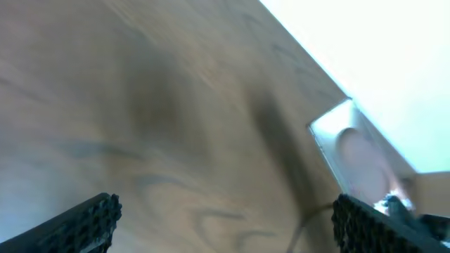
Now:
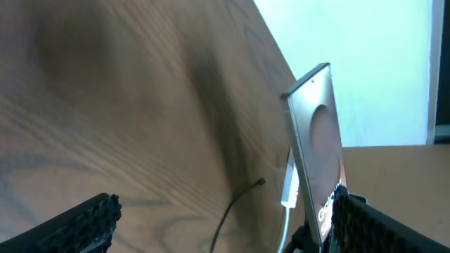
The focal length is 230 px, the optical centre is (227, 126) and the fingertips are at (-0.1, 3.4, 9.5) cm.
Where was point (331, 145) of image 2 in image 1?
[369, 159]
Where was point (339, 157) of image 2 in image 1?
[386, 170]
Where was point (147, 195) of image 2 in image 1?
[226, 209]
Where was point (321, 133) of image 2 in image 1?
[353, 148]
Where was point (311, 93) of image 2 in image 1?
[335, 120]
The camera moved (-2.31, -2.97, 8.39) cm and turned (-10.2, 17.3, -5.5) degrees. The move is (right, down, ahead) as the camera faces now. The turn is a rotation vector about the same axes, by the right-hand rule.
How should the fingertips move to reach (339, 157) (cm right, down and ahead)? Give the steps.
In image 1: (386, 170)
Lens distortion: small
With the camera's turn undone = (386, 170) rotated by (10.2, -17.3, 5.5) degrees = (295, 135)
Parallax in x = 295 - 339 = -44 px
Pixels from centre = 295 - 227 = 68 px
Depth = (focal length * move right - pixels from centre * move ahead) / parallax = (230 * (-2.31) - 68 * 8.39) / (-44) = (-531.3 - 570.52) / (-44) = -1101.82 / (-44) = 25.0 cm
Right of the camera ≈ 12.4 cm
Down from the camera ≈ 3.4 cm
Offset = (right, down, depth) - fingertips = (12.4, 3.4, 25.0) - (-0.1, 3.4, 9.5) = (12.5, 0.0, 15.5) cm
Would the fingertips close on that exact spot? no
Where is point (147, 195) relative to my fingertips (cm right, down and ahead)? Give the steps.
In image 1: (226, 209)
Lens distortion: small
With the camera's turn undone = (226, 209) rotated by (10.2, -17.3, 5.5) degrees = (150, 164)
Parallax in y = 164 - 195 = -31 px
Pixels from centre = 164 - 126 = 38 px
Depth = (focal length * move down - pixels from centre * move ahead) / parallax = (230 * (-2.97) - 38 * 8.39) / (-31) = (-683.1 - 318.82) / (-31) = -1001.92 / (-31) = 32.3 cm
Right of the camera = (x - centre x) * depth / focal length = (147 - 227) * 32.3 / 230 = -11.2 cm
Down from the camera = (y - centre y) * depth / focal length = (195 - 126) * 32.3 / 230 = 9.7 cm
Offset = (right, down, depth) - fingertips = (-11.2, 9.7, 32.3) - (-0.1, 3.4, 9.5) = (-11.1, 6.3, 22.8) cm
Would the fingertips close on that exact spot? no
